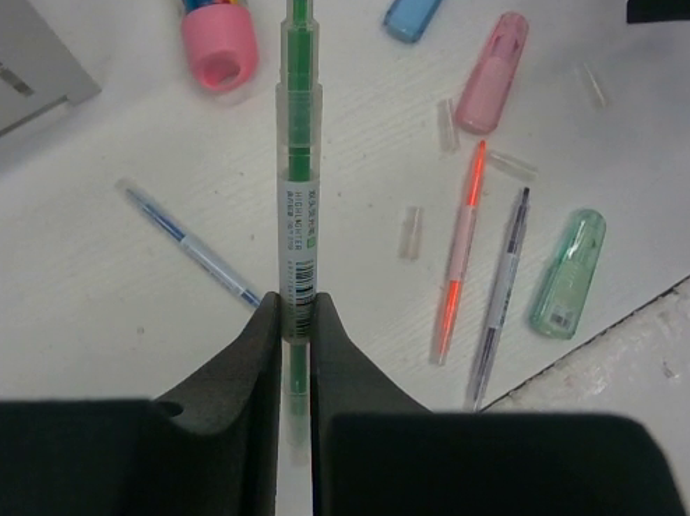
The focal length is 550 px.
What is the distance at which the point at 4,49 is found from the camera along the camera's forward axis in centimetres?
24.4

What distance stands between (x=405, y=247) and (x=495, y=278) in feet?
0.197

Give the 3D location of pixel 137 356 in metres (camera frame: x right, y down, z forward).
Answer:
(-0.123, 0.058, 0.318)

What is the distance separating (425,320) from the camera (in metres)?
0.340

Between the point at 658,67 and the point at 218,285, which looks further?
the point at 658,67

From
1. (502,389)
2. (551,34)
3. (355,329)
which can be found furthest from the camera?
(551,34)

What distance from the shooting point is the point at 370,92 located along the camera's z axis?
348 millimetres

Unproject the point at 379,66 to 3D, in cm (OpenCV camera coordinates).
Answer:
(2.2, -12.4, 35.0)

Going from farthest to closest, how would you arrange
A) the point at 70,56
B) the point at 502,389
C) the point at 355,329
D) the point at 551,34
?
the point at 551,34 → the point at 502,389 → the point at 70,56 → the point at 355,329

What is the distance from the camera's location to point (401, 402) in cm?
8.4

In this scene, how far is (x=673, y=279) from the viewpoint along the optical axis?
36.1cm

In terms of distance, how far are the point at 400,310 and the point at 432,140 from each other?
0.111m

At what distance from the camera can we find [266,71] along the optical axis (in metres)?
0.341

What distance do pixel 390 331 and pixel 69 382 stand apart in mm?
193

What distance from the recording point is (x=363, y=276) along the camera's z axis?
0.338m

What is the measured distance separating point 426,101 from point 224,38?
0.437 ft

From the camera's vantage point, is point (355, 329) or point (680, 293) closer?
point (355, 329)

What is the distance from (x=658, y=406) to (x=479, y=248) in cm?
14.8

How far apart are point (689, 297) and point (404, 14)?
257 mm

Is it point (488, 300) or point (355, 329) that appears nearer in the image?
point (355, 329)

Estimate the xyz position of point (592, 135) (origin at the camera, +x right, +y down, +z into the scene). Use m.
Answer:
(0.164, -0.081, 0.363)

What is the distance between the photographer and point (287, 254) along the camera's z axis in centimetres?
13.1

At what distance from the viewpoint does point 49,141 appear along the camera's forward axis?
1.055ft
